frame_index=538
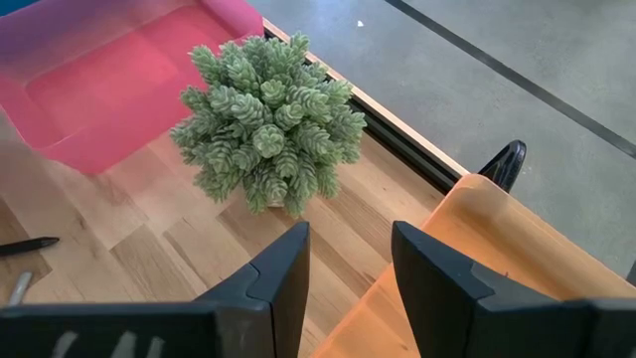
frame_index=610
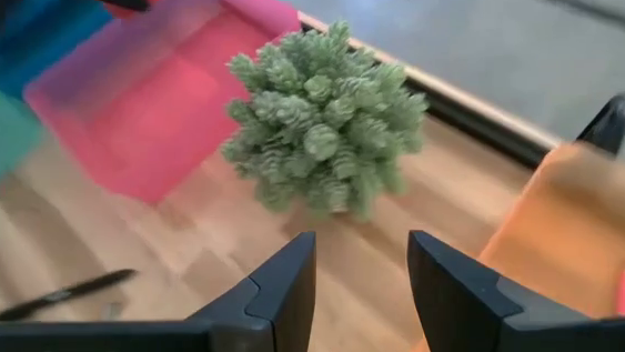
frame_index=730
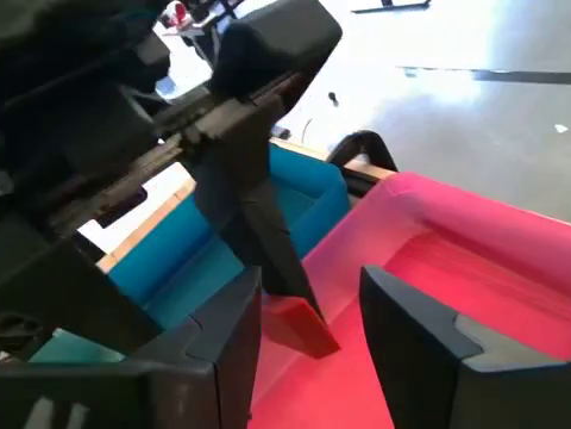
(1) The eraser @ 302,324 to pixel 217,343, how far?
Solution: 6.3 cm
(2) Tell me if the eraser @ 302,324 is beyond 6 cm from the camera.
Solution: Yes
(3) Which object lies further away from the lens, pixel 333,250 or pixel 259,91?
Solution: Pixel 333,250
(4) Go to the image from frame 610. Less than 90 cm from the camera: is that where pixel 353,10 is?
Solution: No
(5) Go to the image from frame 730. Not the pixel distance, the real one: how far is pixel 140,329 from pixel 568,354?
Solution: 25.3 cm
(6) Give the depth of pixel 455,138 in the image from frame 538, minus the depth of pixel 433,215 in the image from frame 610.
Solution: 111.1 cm
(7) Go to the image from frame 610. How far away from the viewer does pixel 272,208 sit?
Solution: 26.9 cm
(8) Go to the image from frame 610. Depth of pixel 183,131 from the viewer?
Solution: 41.8 cm
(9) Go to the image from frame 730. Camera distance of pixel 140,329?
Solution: 11.1 cm
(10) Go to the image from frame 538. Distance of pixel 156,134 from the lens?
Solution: 35.6 cm
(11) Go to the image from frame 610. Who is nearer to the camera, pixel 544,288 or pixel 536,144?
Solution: Pixel 544,288
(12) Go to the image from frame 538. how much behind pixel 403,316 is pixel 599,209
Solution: 102.3 cm
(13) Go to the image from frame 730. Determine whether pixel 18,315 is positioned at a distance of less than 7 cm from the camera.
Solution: No
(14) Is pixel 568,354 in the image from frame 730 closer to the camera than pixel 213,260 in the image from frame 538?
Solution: Yes
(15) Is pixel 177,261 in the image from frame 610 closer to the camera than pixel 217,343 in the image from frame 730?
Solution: No
